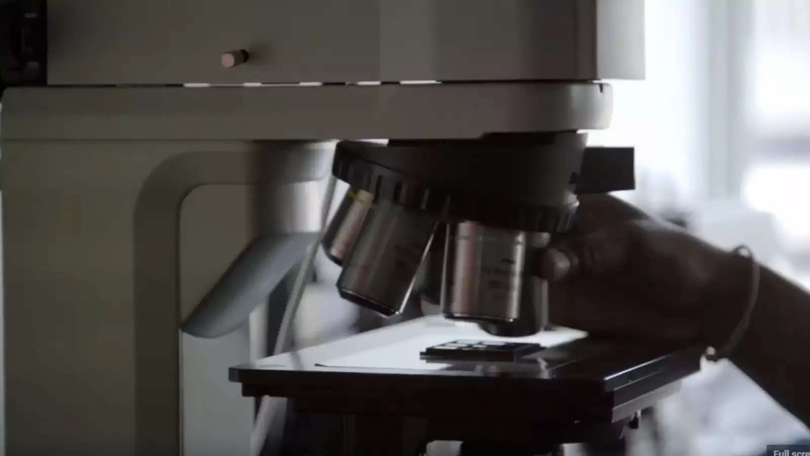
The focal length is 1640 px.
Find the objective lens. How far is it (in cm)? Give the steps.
Location: (387, 258)
Endpoints: (364, 306), (409, 210)
Apparent size = √((409 - 364)² + (306 - 210)²) = 106 px
True size ≈ 4.2 cm
Depth = focal length × true size / apparent size = 1640 × 4.2 / 106 = 65.0 cm
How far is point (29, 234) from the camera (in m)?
0.708
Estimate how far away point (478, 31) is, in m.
0.635
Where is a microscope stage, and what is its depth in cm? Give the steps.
Location: (467, 381)
Endpoints: (230, 375), (693, 372)
Apparent size = √((693 - 230)² + (375 - 372)²) = 463 px
True size ≈ 18.8 cm
Depth = focal length × true size / apparent size = 1640 × 18.8 / 463 = 66.6 cm
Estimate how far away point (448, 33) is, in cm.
64.0
